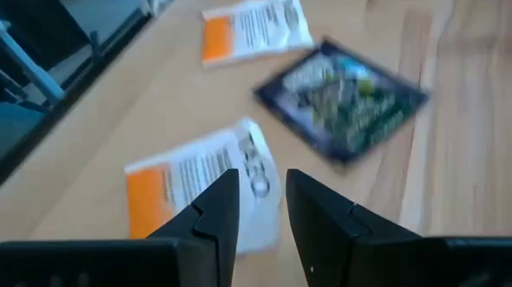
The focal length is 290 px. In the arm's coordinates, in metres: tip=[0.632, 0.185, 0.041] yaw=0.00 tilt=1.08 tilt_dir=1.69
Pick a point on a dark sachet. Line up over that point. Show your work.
Dark sachet: pixel (338, 96)
Spot straight below the gripper: (274, 201)
Offset right in the image: about 0.038 m
Offset up in the image: about 0.054 m
Image right, in the arm's axes = (cos(yaw), sin(yaw)) = (cos(0.00), sin(0.00)) = (1.000, 0.000)
Image up, in the arm's axes = (-sin(yaw), cos(yaw)) = (0.000, 1.000)
Move = offset right * image right + offset up * image up = 0.038 * (1.000, 0.000) + 0.054 * (0.000, 1.000) = (0.038, 0.054) m
Goal = tip + move = (0.632, 0.185) + (0.038, 0.054) = (0.670, 0.239) m
Distance to move = sqrt(0.038^2 + 0.054^2) = 0.066 m
Lined up to begin with (within 0.02 m)? 0.066 >= 0.02, so no
